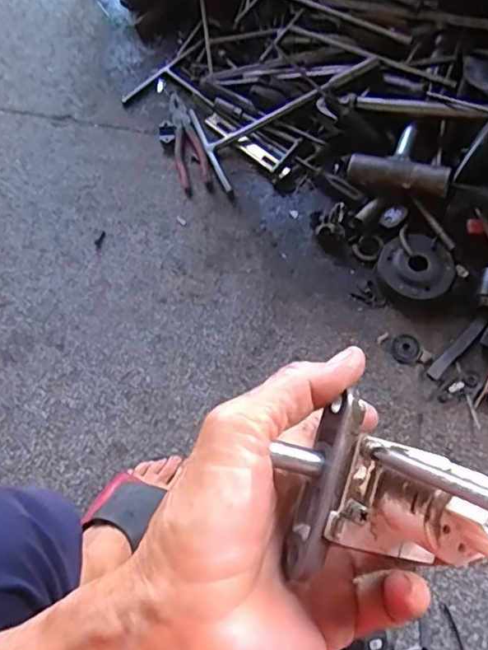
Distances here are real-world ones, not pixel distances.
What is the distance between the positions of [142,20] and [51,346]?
2.164ft

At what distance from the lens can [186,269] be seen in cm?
81.4

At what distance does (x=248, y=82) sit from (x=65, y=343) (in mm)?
520

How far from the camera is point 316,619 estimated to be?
0.206 metres

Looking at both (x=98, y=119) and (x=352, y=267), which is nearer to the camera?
(x=352, y=267)

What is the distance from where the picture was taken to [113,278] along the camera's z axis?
80.9 centimetres

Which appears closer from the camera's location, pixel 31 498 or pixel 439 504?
pixel 439 504

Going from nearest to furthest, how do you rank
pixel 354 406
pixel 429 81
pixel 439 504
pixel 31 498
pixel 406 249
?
pixel 439 504, pixel 354 406, pixel 31 498, pixel 406 249, pixel 429 81

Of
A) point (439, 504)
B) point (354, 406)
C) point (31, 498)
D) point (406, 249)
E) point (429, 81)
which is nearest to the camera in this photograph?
point (439, 504)

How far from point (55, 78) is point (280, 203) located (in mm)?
486

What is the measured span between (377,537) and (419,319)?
23.94 inches

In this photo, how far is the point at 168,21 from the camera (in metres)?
1.021

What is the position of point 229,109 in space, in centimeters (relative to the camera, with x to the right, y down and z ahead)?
(-2.5, -35.6, 92.1)

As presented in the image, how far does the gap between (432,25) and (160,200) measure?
0.543 metres

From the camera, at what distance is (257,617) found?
176mm

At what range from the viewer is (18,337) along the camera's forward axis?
768 mm

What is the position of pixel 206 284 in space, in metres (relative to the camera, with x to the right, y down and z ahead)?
(-0.054, -0.059, 0.806)

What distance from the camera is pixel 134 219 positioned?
0.855 m

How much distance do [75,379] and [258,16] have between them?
715 millimetres

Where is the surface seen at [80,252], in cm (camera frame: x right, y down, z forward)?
(-24.4, -10.8, 82.8)

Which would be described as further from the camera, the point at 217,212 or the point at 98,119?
the point at 98,119

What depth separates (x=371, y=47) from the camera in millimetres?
919

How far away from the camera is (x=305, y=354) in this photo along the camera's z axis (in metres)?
0.746
